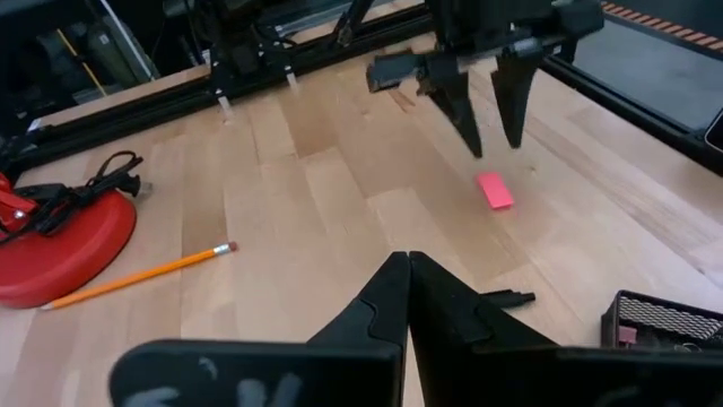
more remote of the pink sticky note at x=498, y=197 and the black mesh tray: pink sticky note
